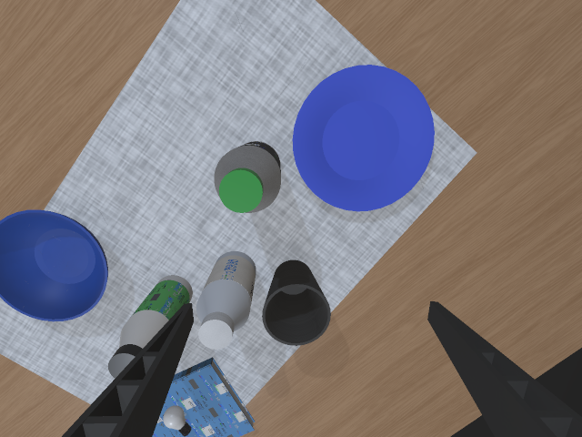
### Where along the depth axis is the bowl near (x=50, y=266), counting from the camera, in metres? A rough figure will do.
0.42 metres

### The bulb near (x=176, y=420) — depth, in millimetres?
443 millimetres

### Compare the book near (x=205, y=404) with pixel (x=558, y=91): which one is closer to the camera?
pixel (x=558, y=91)

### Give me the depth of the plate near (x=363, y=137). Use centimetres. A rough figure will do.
39 centimetres

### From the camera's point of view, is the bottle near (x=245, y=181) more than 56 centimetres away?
no

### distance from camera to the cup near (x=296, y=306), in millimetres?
417 millimetres

